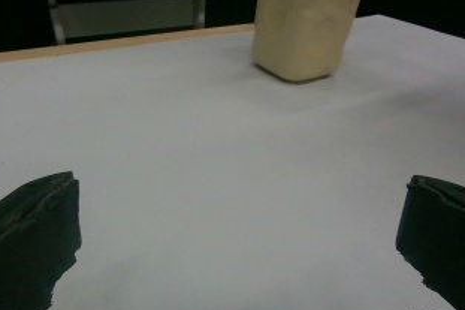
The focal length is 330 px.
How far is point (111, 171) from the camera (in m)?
0.224
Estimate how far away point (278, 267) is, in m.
0.171
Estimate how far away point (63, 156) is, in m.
0.233
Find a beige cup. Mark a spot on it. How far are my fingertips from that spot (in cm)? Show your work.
Where the fingertips would meet: pixel (235, 195), depth ≈ 11.4 cm
Beige cup: pixel (304, 20), depth ≈ 30.7 cm
Ahead = object depth - fingertip depth = 30.7 - 11.4 = 19.3 cm
Right of the fingertips ≈ 8.2 cm
Down from the fingertips ≈ -15.3 cm
Distance = √(ahead² + right² + down²) = √(19.3² + 8.2² + (-15.3)²) = 26.0 cm
